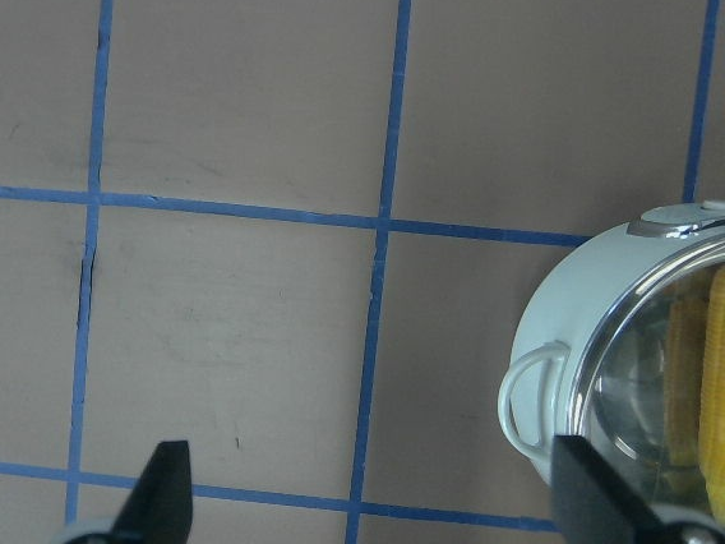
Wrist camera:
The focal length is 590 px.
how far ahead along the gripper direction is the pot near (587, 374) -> around 18.6 cm
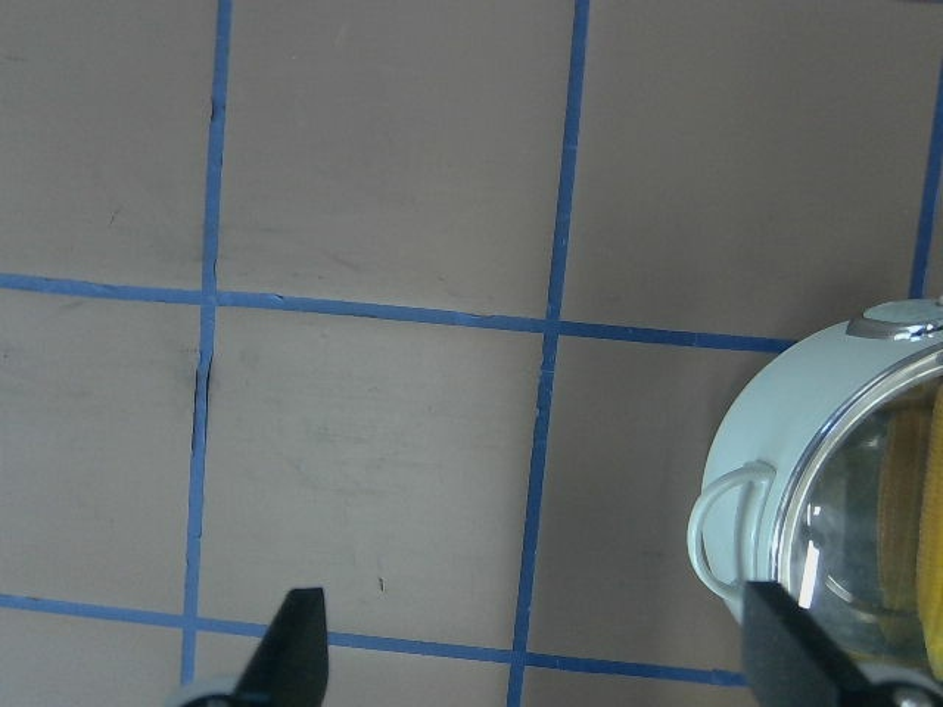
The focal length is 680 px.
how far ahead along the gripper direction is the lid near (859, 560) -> around 26.2 cm
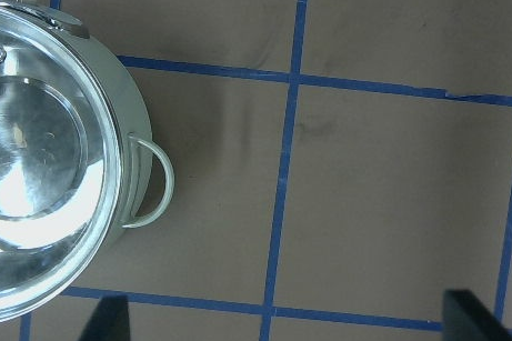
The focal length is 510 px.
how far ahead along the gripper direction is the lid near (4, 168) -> around 26.8 cm
